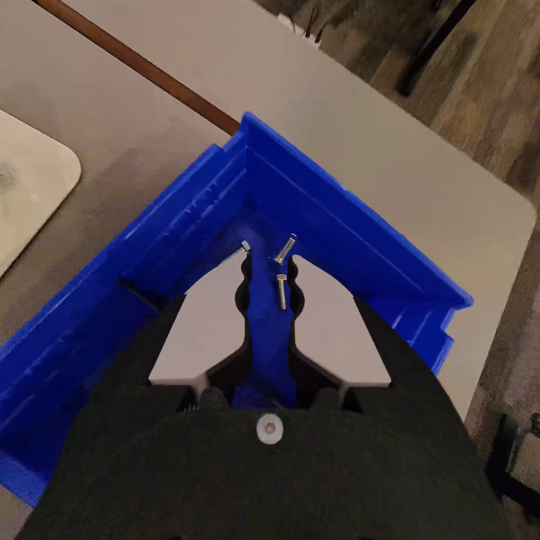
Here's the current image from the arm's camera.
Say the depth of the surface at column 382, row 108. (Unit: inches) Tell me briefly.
I'd estimate 11.9 inches.
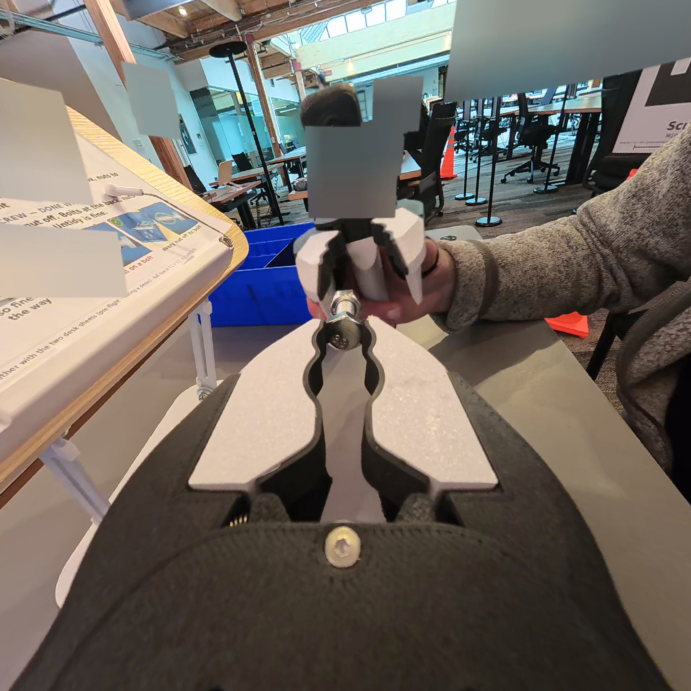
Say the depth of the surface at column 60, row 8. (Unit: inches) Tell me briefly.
I'd estimate 145.2 inches.
